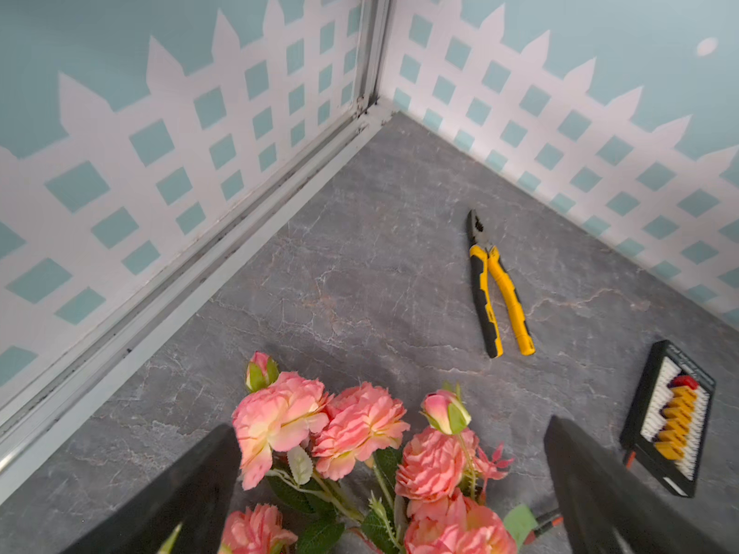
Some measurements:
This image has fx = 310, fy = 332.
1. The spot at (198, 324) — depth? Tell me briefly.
Somewhere near 29cm.
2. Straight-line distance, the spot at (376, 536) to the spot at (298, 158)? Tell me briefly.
The distance is about 41cm.
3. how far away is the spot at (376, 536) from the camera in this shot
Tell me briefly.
The depth is 22cm.
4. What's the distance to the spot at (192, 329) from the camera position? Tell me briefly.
29cm.
